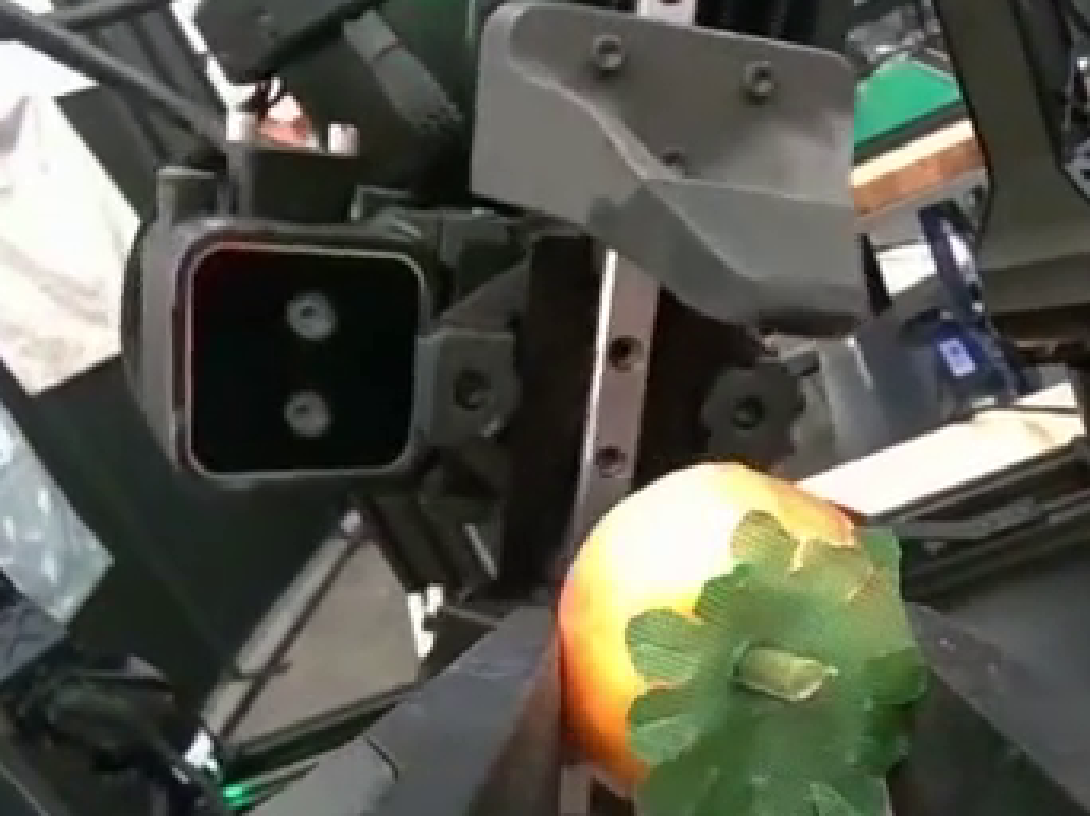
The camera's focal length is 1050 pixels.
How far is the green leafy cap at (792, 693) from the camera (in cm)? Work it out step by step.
True size ≈ 2.4 cm
Edge pixels: (643, 674), (909, 708)
Apparent size = √((909 − 643)² + (708 − 674)²) = 268 px
Distance = focal length × true size / apparent size = 1050 × 2.4 / 268 = 9.4 cm
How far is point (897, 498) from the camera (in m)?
0.620
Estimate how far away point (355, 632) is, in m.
3.020
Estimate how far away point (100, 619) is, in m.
2.876
